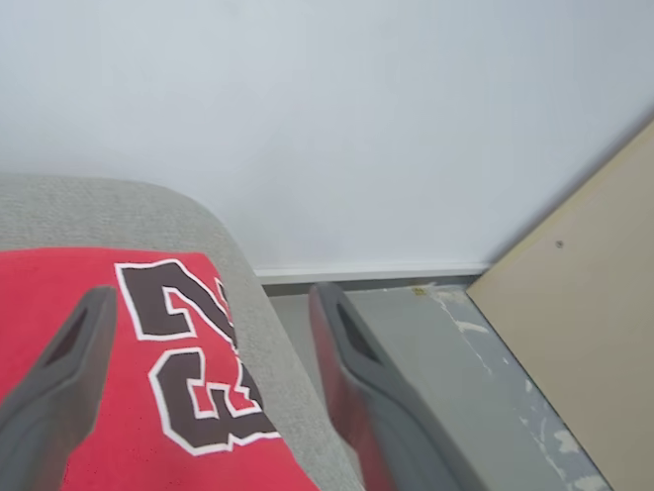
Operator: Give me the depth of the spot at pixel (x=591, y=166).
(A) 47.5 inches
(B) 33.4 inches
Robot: (B)
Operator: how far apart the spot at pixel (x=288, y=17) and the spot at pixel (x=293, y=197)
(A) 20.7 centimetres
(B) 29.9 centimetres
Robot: (A)
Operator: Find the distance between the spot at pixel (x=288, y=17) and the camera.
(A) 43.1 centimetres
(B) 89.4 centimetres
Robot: (A)
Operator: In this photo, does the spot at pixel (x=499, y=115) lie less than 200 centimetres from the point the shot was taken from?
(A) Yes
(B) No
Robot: (A)
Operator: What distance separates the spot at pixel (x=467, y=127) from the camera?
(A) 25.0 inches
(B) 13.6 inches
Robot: (A)
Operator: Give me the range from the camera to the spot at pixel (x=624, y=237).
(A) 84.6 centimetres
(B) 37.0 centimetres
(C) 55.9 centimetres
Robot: (A)
